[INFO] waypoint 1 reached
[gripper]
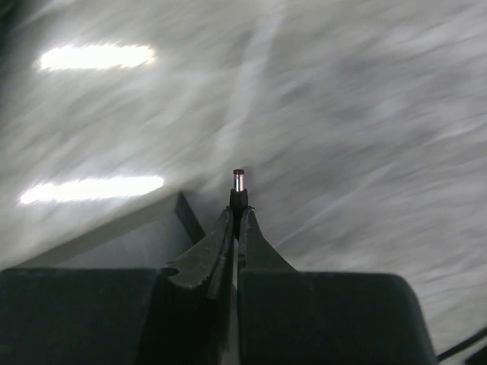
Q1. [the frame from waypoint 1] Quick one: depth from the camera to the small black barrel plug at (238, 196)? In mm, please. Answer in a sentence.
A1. I'd say 141 mm.

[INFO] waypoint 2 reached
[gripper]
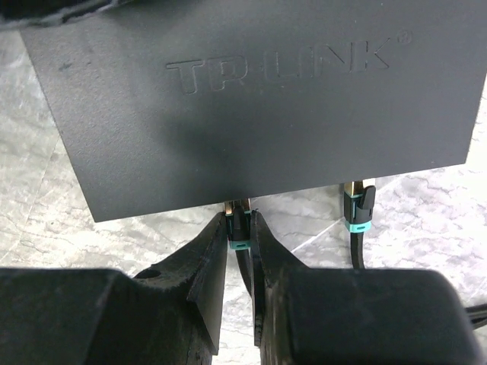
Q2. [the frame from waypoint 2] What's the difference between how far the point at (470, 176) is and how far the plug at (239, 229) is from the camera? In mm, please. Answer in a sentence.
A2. The point at (470, 176) sits 22 mm further back.

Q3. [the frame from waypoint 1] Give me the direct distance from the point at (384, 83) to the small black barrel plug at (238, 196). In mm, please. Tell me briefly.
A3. ~88 mm

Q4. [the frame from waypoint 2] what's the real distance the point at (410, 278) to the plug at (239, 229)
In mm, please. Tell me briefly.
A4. Around 112 mm.

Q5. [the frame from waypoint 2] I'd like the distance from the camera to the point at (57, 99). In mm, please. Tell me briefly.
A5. 102 mm.

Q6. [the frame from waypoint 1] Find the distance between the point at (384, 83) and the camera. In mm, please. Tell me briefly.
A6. Close to 141 mm.

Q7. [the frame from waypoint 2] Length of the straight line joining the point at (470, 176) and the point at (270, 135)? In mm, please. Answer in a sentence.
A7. I'd say 125 mm.

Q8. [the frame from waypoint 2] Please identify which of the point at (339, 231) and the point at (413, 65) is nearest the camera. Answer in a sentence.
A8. That's the point at (413, 65).

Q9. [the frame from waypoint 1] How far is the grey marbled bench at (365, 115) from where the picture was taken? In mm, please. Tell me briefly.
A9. 145 mm, roughly.

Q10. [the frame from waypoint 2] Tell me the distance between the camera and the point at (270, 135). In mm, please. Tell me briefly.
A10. 114 mm from the camera.

